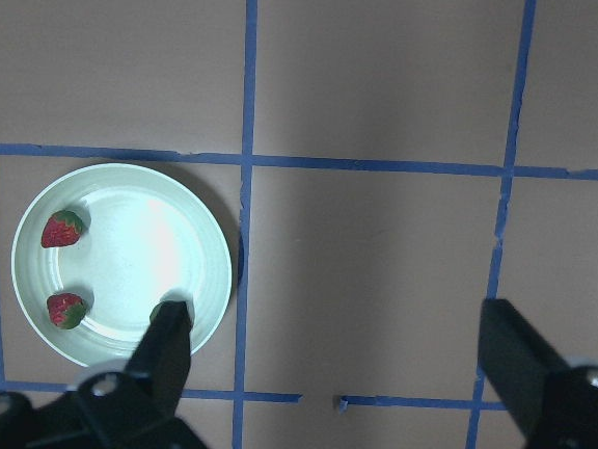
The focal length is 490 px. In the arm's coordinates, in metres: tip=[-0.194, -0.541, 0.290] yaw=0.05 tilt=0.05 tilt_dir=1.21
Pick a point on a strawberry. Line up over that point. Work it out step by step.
Strawberry: at (65, 310)
Going straight down, the gripper lands at: (311, 190)
Error right in the picture ~ -0.220 m
Error up in the picture ~ -0.101 m
Picture right, in the arm's axes = (cos(yaw), sin(yaw)) = (cos(0.05), sin(0.05)) = (0.999, 0.050)
Picture up, in the arm's axes = (-sin(yaw), cos(yaw)) = (-0.050, 0.999)
Move = error right * picture right + error up * picture up = -0.220 * (0.999, 0.050) + (-0.101) * (-0.050, 0.999) = (-0.215, -0.112) m
Goal = tip + move = (-0.194, -0.541) + (-0.215, -0.112) = (-0.409, -0.653) m
Length of the move = sqrt((-0.215)**2 + (-0.112)**2) = 0.242 m
Already lined up (within 0.02 m)? 0.242 >= 0.02, so no
